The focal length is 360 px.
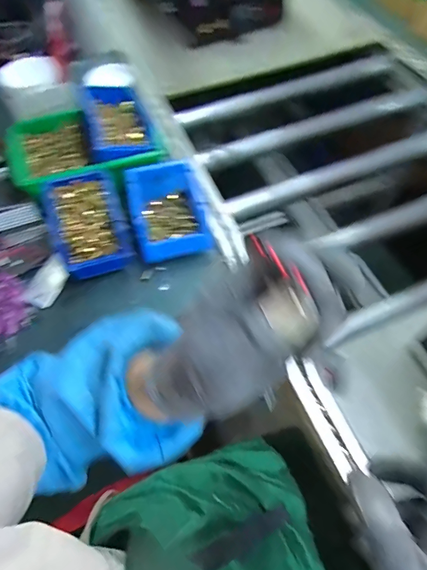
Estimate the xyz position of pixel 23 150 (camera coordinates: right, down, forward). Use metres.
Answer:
(-0.344, -0.244, 0.645)

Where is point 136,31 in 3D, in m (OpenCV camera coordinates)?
(-0.260, -0.863, 1.212)

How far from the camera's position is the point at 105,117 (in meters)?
0.635

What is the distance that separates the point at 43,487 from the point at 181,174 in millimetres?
466

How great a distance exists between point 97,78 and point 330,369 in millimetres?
757

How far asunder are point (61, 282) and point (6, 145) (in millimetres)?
335

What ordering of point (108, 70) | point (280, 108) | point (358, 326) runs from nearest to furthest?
point (358, 326)
point (108, 70)
point (280, 108)

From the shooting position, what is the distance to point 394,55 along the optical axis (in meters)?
0.910

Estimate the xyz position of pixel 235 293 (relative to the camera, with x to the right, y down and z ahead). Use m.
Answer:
(0.012, 0.005, 0.193)

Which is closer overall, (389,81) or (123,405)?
(123,405)

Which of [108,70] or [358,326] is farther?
[108,70]

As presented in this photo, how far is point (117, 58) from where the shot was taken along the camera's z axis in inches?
36.40

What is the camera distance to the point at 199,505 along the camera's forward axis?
43.9cm

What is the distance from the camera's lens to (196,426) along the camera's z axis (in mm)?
280

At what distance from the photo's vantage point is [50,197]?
0.557 metres

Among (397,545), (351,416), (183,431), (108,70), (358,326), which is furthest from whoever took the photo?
(108,70)

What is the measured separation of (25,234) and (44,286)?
0.112 meters

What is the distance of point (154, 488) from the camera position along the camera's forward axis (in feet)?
1.447

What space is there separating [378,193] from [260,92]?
17.00 inches

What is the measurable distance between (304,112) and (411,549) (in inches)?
38.51

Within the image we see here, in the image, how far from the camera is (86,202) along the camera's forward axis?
1.846 feet

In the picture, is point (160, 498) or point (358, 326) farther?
point (358, 326)

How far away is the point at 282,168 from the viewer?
967mm
